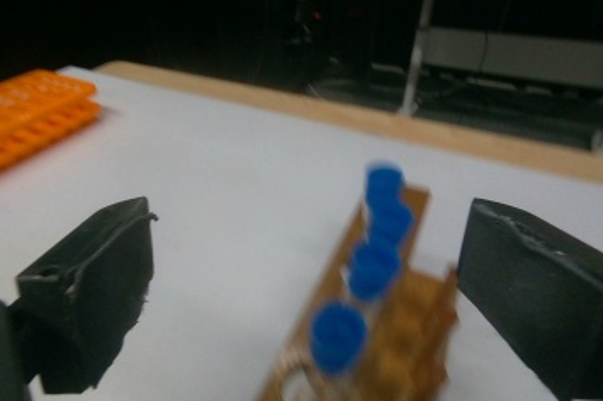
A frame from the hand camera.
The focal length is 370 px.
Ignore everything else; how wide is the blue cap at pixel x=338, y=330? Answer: Roughly 1.5 cm.
